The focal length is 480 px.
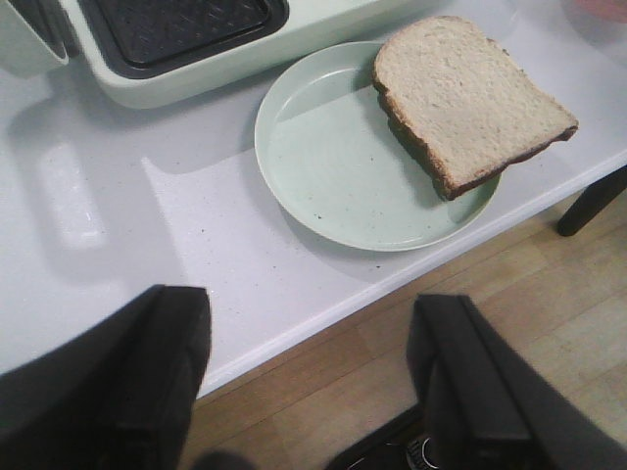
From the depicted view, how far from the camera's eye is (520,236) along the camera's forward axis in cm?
122.0

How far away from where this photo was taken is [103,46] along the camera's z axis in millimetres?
333

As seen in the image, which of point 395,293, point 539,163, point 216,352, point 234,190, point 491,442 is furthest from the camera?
point 539,163

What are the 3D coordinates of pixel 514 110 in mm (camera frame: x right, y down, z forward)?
(147, -76, 354)

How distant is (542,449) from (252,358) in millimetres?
259

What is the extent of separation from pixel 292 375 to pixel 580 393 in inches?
25.01

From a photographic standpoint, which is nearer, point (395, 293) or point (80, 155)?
point (395, 293)

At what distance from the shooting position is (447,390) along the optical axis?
0.278ft

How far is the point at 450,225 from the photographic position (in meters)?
0.345

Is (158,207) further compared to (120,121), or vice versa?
(120,121)

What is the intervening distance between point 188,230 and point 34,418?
0.937 ft

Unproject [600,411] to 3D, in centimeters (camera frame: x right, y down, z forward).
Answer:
(62.1, 43.1, 105.0)

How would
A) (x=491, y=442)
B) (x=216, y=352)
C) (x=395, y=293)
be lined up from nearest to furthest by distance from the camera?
(x=491, y=442), (x=216, y=352), (x=395, y=293)

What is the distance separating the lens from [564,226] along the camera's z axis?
46.66 inches

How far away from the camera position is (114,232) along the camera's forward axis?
0.342 meters

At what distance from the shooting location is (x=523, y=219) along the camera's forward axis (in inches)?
14.35

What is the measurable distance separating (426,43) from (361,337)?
0.817 metres

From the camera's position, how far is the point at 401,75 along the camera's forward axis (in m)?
0.369

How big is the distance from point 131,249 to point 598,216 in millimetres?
1257

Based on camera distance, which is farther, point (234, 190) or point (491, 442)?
point (234, 190)

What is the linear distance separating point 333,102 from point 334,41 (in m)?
0.049

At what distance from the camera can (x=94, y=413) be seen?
0.075m

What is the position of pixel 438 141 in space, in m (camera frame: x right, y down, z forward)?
(0.089, -0.052, 0.345)
